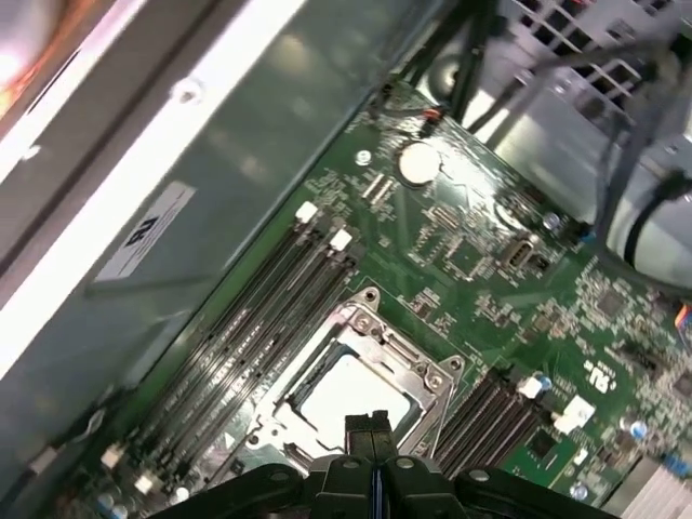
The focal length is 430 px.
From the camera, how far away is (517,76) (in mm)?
228

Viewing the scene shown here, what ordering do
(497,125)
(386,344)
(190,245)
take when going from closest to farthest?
(190,245) → (386,344) → (497,125)

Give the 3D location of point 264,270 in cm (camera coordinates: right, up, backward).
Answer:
(-3.9, -0.3, -21.3)

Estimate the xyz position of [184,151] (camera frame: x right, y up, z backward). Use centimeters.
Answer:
(-2.5, 1.8, -6.7)

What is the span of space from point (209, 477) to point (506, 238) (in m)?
0.194

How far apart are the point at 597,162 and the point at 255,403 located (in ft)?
0.729

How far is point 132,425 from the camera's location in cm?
21.4

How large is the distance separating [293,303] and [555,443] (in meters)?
0.140

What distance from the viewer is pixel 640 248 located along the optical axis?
23.2 centimetres

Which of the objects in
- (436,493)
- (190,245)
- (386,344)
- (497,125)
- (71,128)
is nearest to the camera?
(71,128)

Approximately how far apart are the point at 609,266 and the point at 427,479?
161mm

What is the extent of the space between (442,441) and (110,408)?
0.539 ft

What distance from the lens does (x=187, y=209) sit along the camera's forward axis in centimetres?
11.6

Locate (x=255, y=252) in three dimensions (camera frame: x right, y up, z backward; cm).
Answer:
(-4.4, 0.6, -21.5)

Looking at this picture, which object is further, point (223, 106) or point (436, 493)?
point (436, 493)

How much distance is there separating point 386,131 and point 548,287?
4.51 inches

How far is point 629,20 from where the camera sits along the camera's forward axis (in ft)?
0.583

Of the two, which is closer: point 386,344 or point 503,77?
point 386,344

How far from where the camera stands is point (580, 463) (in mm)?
220

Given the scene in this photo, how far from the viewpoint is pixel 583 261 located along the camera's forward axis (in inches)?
8.62

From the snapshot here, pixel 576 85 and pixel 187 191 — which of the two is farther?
pixel 576 85

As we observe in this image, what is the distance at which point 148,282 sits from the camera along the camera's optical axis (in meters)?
0.130

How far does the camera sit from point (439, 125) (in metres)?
0.216
